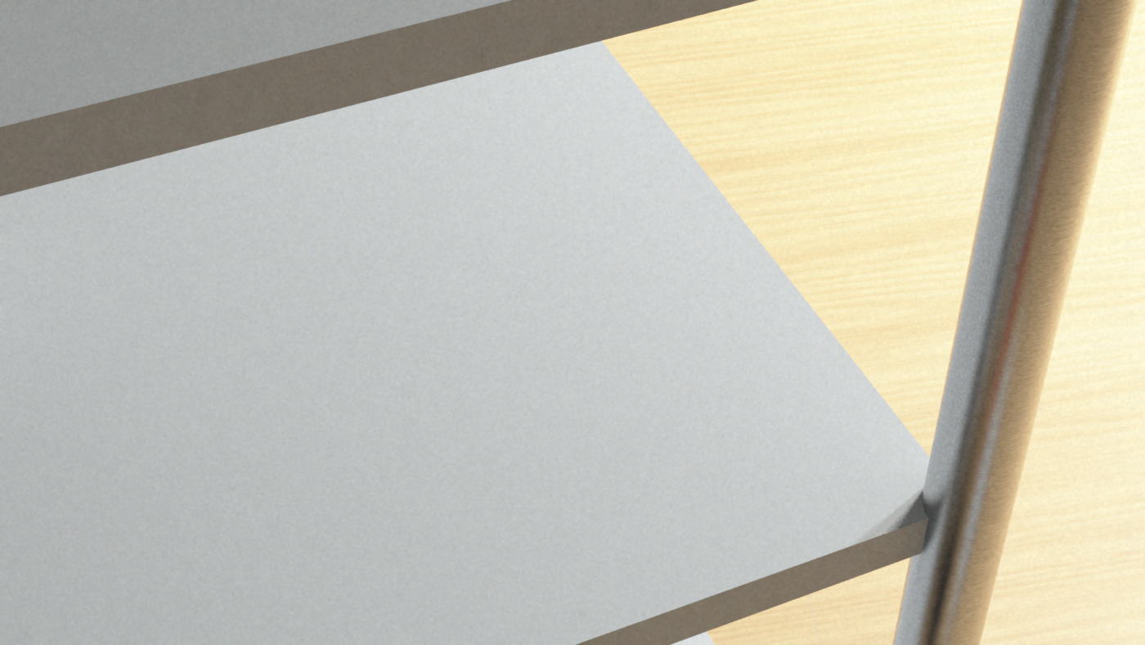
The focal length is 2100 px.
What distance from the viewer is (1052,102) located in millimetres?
318

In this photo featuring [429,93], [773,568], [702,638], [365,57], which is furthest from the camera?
[702,638]

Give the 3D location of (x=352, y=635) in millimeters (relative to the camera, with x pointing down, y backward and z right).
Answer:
(55, -368, -39)

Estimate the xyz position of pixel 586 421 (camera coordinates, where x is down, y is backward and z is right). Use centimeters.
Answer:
(1.9, -40.7, 0.3)

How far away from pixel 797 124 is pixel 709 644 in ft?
1.443

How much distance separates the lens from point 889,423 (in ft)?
1.339

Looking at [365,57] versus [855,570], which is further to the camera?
[855,570]

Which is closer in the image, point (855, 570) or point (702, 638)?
point (855, 570)

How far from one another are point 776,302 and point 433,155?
0.086 m

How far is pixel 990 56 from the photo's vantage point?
3.222ft

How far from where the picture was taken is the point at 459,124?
1.553ft

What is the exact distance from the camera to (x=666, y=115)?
0.945 metres

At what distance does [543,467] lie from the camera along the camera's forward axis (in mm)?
398

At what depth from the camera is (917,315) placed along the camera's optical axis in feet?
2.798

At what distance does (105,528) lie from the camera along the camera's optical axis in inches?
15.15

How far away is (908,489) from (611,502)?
0.184 feet

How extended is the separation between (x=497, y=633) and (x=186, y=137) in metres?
0.138

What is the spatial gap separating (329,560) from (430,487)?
0.082ft

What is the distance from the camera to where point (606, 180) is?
18.11 inches

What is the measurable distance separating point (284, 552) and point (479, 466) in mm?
41

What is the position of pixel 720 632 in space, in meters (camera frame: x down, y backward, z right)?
(0.108, -0.733, 0.052)

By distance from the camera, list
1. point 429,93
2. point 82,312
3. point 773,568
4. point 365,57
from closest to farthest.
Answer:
point 365,57 → point 773,568 → point 82,312 → point 429,93
